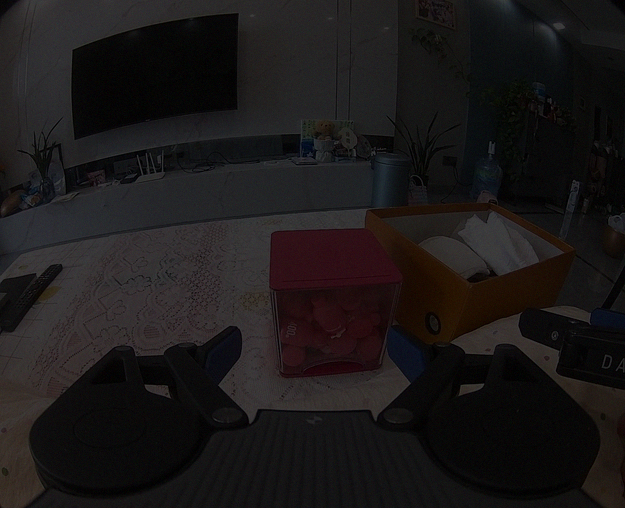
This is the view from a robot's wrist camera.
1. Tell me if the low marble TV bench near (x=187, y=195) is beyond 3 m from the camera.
No
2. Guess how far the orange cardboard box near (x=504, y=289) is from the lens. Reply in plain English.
Roughly 0.27 m from the viewpoint.
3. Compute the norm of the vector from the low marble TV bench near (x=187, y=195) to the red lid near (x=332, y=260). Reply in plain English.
That's roughly 1.65 m.
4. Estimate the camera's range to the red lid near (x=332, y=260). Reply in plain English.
0.27 m from the camera.
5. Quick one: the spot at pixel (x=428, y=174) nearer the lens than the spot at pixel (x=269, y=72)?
No
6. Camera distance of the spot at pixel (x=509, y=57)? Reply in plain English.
About 1.81 m from the camera.
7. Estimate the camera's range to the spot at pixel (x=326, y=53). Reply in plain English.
1.62 m, roughly.
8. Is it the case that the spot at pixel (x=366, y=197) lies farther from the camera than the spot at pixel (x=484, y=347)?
Yes
